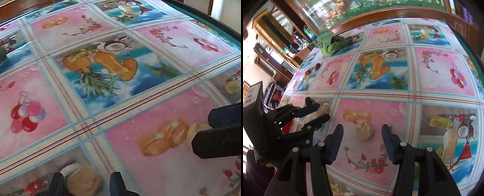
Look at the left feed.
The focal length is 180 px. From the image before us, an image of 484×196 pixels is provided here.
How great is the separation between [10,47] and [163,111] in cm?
28.1

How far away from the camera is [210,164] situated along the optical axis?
0.132 metres

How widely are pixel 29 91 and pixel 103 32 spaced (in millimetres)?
158

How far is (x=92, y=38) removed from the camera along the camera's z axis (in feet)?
0.884

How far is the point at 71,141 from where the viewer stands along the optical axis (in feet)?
0.470

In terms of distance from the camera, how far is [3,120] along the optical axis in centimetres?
15.9

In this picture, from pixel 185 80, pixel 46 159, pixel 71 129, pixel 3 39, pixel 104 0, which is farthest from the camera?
pixel 104 0

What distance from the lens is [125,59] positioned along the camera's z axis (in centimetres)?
22.6

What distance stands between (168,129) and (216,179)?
0.063m

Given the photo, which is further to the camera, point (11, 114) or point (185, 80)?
point (185, 80)

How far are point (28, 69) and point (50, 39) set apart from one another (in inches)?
3.25

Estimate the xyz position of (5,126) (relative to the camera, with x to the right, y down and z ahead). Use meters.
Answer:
(-0.117, 0.026, 0.153)

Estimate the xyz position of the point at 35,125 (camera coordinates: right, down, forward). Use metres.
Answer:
(-0.081, 0.024, 0.155)

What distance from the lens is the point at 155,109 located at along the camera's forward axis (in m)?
0.170

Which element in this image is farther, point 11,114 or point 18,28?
point 18,28

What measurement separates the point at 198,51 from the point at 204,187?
202 millimetres

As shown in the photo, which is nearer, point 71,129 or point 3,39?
point 71,129

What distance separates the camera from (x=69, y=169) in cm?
12.6

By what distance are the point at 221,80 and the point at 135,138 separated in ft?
0.489

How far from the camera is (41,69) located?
8.52 inches

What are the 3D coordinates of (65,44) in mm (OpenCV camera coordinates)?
(-81, -86, 259)

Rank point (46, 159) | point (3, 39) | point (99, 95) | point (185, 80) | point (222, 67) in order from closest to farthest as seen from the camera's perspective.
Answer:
point (46, 159), point (99, 95), point (185, 80), point (222, 67), point (3, 39)

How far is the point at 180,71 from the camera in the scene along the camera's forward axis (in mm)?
214
